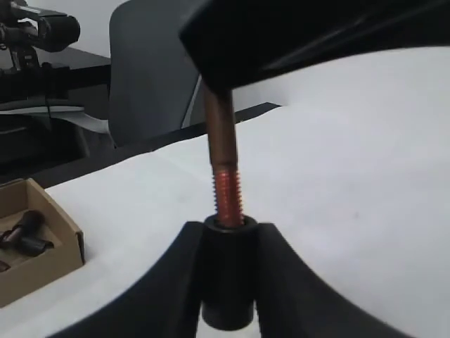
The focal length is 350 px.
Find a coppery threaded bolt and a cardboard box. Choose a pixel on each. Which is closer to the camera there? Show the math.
Coppery threaded bolt: pixel (219, 112), depth ≈ 10.3 cm
Cardboard box: pixel (29, 274), depth ≈ 30.9 cm
Comparison: 10.3 < 30.9
Closer to the camera: coppery threaded bolt
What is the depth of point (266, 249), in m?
0.096
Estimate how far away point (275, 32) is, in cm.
8.9
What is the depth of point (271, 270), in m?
0.088
